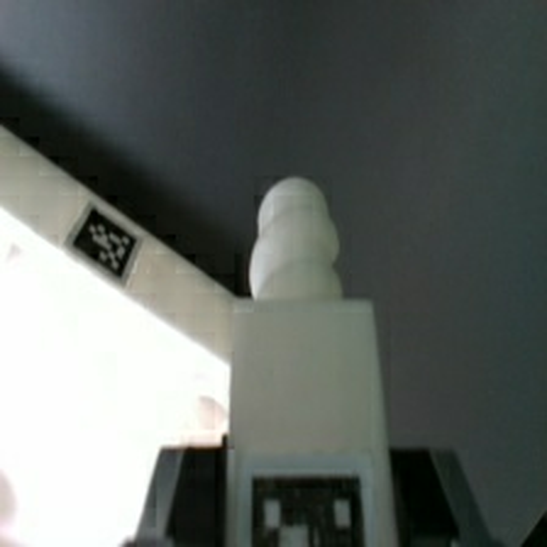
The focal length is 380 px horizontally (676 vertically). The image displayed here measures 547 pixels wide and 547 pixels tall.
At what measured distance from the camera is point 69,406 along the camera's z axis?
0.671 feet

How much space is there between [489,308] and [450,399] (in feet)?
0.113

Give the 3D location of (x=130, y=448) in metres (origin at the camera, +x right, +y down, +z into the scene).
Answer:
(-0.081, 0.055, 0.213)

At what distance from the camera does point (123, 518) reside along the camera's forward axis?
0.228 meters

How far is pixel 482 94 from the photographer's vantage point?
0.162 metres

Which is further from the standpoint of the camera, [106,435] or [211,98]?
[106,435]

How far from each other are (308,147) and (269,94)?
0.070 ft

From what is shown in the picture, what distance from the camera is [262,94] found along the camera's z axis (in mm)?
161

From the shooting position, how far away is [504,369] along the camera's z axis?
0.201m

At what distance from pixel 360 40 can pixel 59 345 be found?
0.164 metres

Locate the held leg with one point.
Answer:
(308, 355)

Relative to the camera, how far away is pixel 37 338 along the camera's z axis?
0.629 ft

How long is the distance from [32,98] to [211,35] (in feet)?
0.254

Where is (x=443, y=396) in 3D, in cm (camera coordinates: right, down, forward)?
(8.8, 3.8, 20.6)

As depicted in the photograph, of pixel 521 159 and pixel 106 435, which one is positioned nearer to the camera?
pixel 521 159

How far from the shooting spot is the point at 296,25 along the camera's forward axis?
0.505 ft

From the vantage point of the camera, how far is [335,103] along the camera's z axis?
16.3 cm
